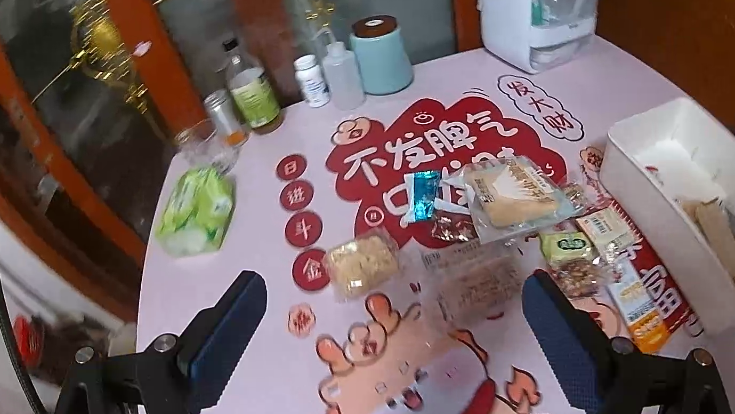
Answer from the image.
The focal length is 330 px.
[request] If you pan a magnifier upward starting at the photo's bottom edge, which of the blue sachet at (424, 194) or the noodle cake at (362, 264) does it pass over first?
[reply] the noodle cake
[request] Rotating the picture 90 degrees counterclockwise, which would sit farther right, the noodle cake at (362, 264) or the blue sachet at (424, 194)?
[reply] the noodle cake
